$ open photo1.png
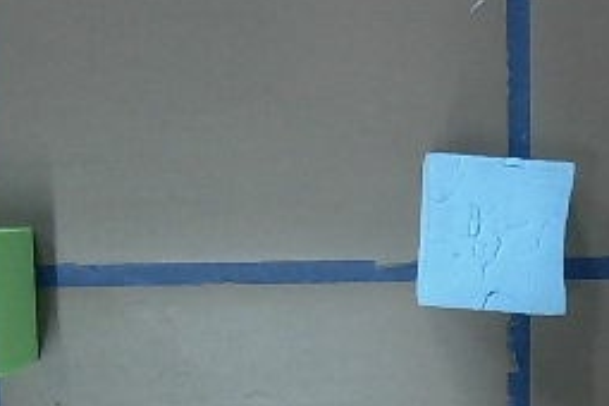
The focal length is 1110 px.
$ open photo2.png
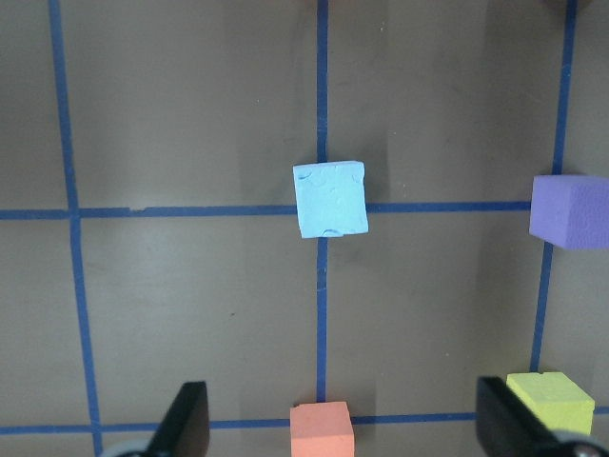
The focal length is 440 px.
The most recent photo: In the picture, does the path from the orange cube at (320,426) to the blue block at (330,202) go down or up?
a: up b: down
a
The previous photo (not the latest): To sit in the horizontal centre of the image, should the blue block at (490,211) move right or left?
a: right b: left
b
